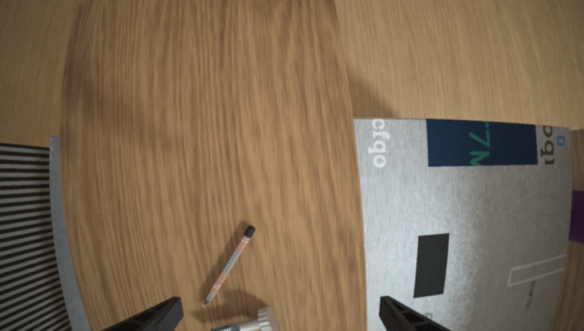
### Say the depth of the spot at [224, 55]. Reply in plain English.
The spot at [224, 55] appears at a camera distance of 10.1 inches.

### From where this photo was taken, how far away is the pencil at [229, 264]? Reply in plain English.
The z-distance from the camera to the pencil at [229, 264] is 9.7 inches.

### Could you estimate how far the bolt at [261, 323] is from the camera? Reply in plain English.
The z-distance from the camera to the bolt at [261, 323] is 8.7 inches.

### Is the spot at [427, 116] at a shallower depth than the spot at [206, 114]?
no

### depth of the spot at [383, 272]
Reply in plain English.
The camera's distance to the spot at [383, 272] comes out to 9.6 inches.

